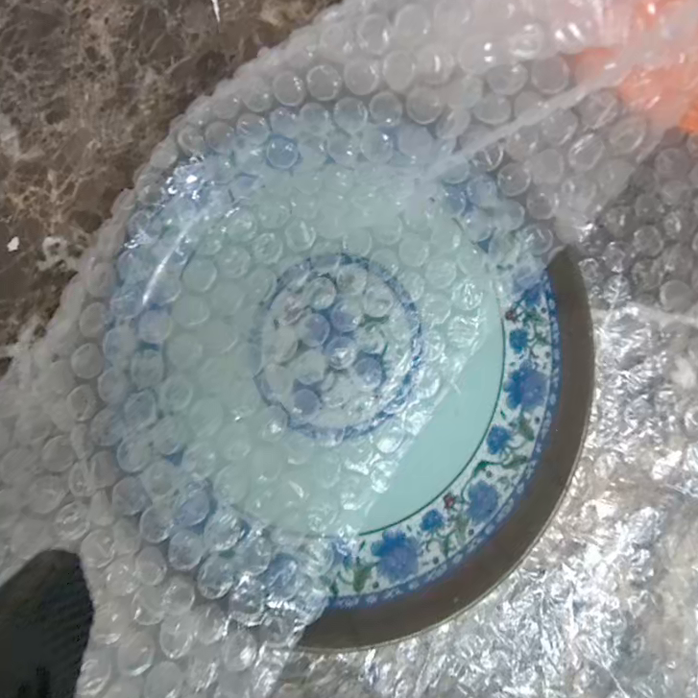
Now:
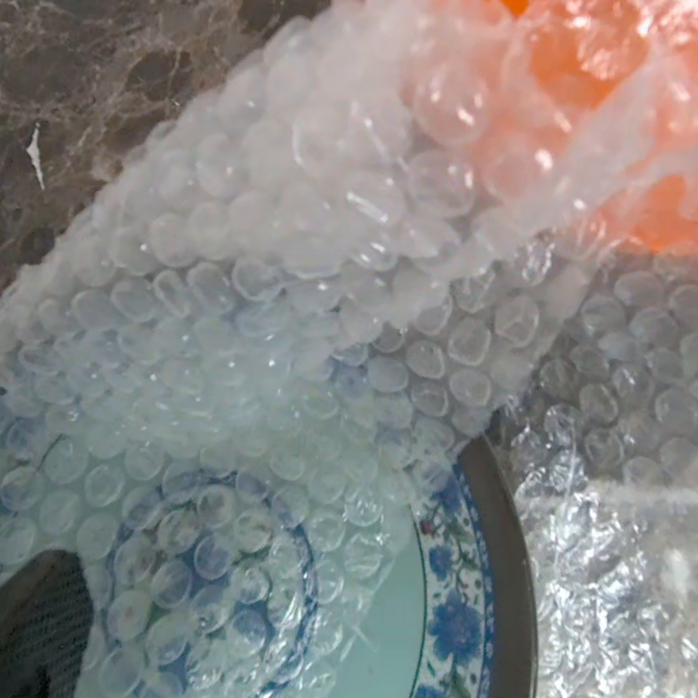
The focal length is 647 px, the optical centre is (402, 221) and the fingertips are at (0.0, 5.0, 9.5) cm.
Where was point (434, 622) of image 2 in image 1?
[508, 382]
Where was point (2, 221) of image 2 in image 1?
[181, 40]
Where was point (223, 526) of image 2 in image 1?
[354, 295]
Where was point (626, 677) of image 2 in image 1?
[640, 439]
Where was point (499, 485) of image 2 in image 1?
[575, 284]
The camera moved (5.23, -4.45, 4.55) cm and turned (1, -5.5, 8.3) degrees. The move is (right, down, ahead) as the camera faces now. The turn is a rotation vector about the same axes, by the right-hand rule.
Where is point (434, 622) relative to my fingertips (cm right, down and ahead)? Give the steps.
Same point in image 1: (508, 382)
Lens distortion: small
Corrected for the turn = (508, 382) rotated by (-1, 5.5, -8.3) degrees = (597, 376)
Shift in y = 376 - 622 = -246 px
Pixels from centre = 376 - 221 = 155 px
Depth = (focal length * move down - pixels from centre * move ahead) / shift = (647 * (-4.45) - 155 * 4.55) / (-246) = (-2879.15 - 705.25) / (-246) = -3584.4 / (-246) = 14.6 cm
Right of the camera: about 0.7 cm
Down from the camera: about 8.5 cm
From the fingertips = (right, down, depth) - fingertips = (0.7, 8.5, 14.6) - (0.0, 5.0, 9.5) = (0.7, 3.5, 5.1) cm
If I closed now, would that point be between the fingertips? no
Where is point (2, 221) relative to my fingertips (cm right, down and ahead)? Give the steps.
Same point in image 1: (181, 40)
Lens distortion: small
Corrected for the turn = (181, 40) rotated by (-1, 5.5, -8.3) degrees = (227, 85)
Shift in x = 227 - 2 = 225 px
Pixels from centre = 227 - 402 = -175 px
Depth = (focal length * move right - pixels from centre * move ahead) / shift = (647 * 5.23 - (-175) * 4.55) / 225 = (3383.81 - (-796.25)) / 225 = 4180.06 / 225 = 18.6 cm
Right of the camera = (x - centre x) * depth / focal length = (2 - 402) * 18.6 / 647 = -11.5 cm
Down from the camera = (y - centre y) * depth / focal length = (221 - 221) * 18.6 / 647 = 0.0 cm
From the fingertips = (right, down, depth) - fingertips = (-11.5, 0.0, 18.6) - (0.0, 5.0, 9.5) = (-11.5, -5.0, 9.1) cm
If I closed now, would that point be between the fingertips? no
